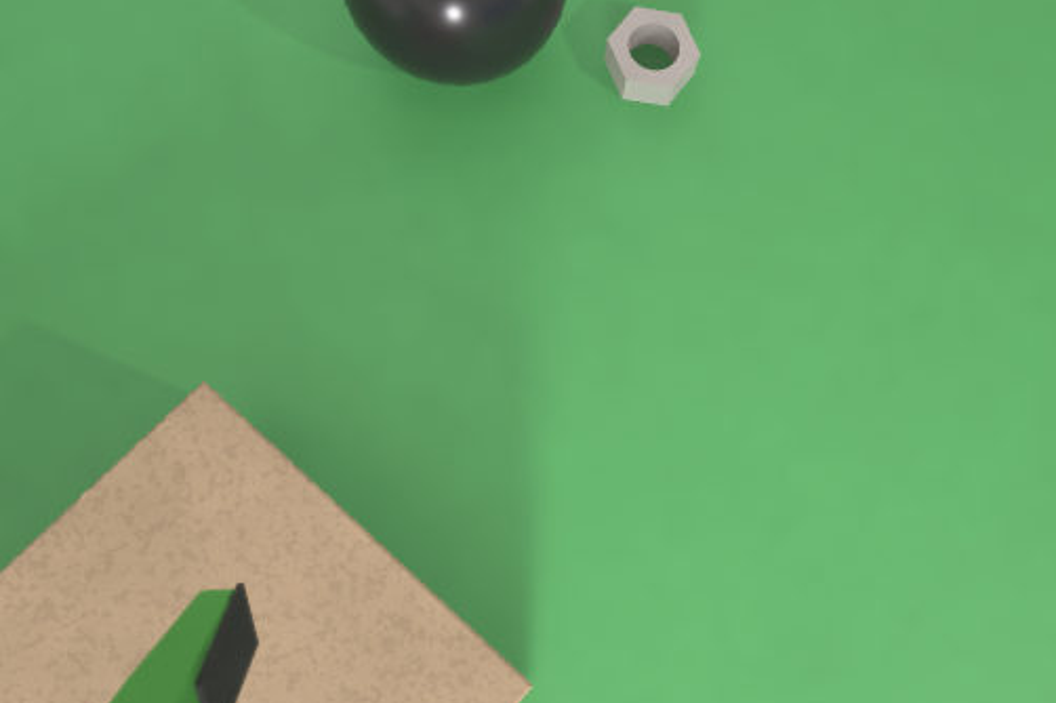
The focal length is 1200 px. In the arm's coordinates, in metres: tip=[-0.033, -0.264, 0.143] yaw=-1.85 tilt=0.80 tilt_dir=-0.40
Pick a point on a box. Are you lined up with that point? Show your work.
Box: at (325, 668)
Where the gripper would land, going straight down: (569, 638)
Error right in the picture ≈ -0.060 m
Error up in the picture ≈ -0.007 m
Picture right, in the arm's axes = (cos(yaw), sin(yaw)) = (cos(-1.85), sin(-1.85)) = (-0.276, -0.961)
Picture up, in the arm's axes = (-sin(yaw), cos(yaw)) = (0.961, -0.276)
Move = error right × picture right + error up × picture up = -0.060 × (-0.276, -0.961) + (-0.007) × (0.961, -0.276) = (0.010, 0.060) m
Target = tip + move = (-0.033, -0.264) + (0.010, 0.060) = (-0.023, -0.204) m
Length of the move = √(0.010² + 0.060²) = 0.061 m
Lined up (within 0.02 m)? 0.061 ≥ 0.02, so no
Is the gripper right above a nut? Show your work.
Nut: at (657, 34)
Where the gripper would land, going straight down: (569, 638)
Error right in the picture ≈ 0.026 m
Error up in the picture ≈ 0.188 m
Picture right, in the arm's axes = (cos(yaw), sin(yaw)) = (cos(-1.85), sin(-1.85)) = (-0.276, -0.961)
Picture up, in the arm's axes = (-sin(yaw), cos(yaw)) = (0.961, -0.276)
Move = error right × picture right + error up × picture up = 0.026 × (-0.276, -0.961) + 0.188 × (0.961, -0.276) = (0.173, -0.077) m
Target = tip + move = (-0.033, -0.264) + (0.173, -0.077) = (0.140, -0.341) m
Length of the move = √(0.173² + (-0.077)²) = 0.189 m
Lined up (within 0.02 m)? 0.189 ≥ 0.02, so no
